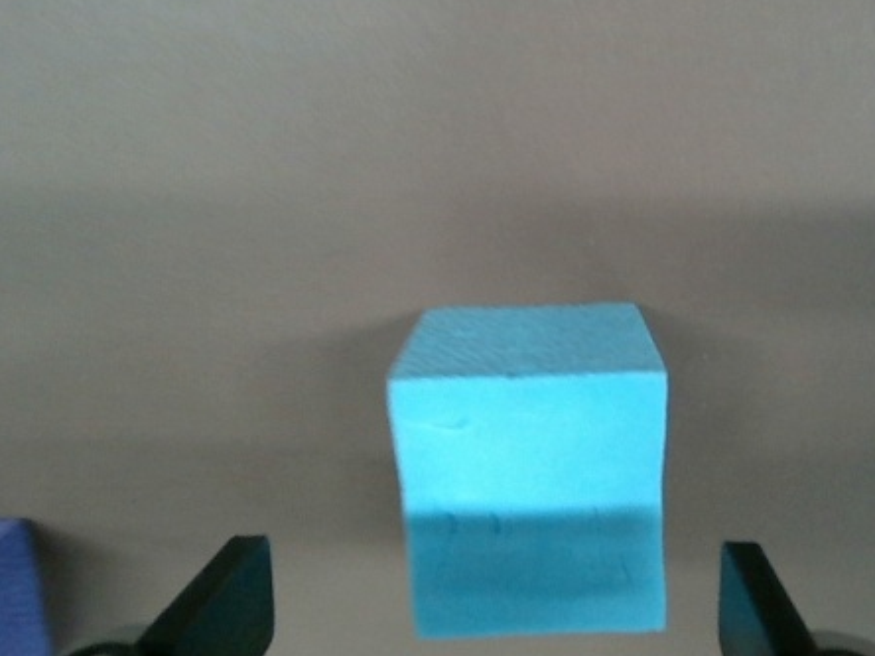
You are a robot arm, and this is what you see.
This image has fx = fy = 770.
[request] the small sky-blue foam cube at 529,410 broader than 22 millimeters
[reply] Yes.
